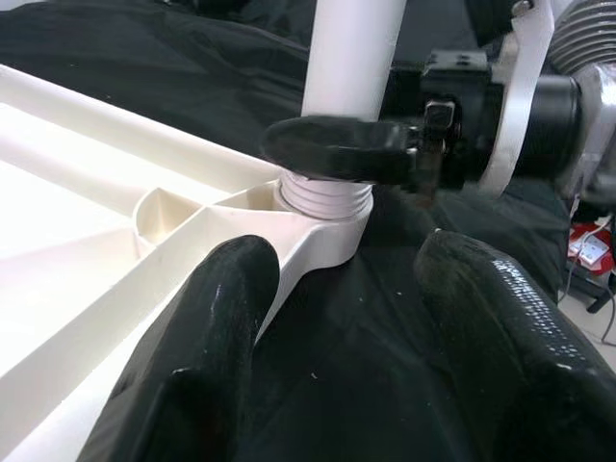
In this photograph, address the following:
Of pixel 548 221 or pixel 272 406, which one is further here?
pixel 548 221

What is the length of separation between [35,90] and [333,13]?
0.200 m

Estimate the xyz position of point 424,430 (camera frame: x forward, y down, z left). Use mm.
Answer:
(174, 91, -51)

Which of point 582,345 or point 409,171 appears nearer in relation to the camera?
point 582,345

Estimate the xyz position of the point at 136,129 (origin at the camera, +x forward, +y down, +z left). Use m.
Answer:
(0.227, -0.058, 0.103)

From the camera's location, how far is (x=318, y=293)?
224mm

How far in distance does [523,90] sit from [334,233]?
0.107 meters

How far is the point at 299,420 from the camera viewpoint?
0.547ft

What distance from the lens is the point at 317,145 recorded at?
161 mm

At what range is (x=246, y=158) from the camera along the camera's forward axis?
215mm

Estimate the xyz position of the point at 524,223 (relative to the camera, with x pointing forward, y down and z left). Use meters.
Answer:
(0.299, -0.004, -0.164)

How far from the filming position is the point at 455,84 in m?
0.155

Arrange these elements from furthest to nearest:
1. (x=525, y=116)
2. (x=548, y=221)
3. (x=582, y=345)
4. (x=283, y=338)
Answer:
1. (x=548, y=221)
2. (x=283, y=338)
3. (x=525, y=116)
4. (x=582, y=345)

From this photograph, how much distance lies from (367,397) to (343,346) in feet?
0.091

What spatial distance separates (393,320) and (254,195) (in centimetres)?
10.3

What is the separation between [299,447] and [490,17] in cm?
18.2

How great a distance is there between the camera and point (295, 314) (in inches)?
8.24

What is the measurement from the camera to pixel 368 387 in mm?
184

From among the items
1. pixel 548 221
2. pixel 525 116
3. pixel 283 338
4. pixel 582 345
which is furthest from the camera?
pixel 548 221

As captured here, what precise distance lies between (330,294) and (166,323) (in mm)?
167

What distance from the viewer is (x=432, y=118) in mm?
152

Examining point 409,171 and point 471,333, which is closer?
point 471,333

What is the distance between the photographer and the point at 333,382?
0.182m
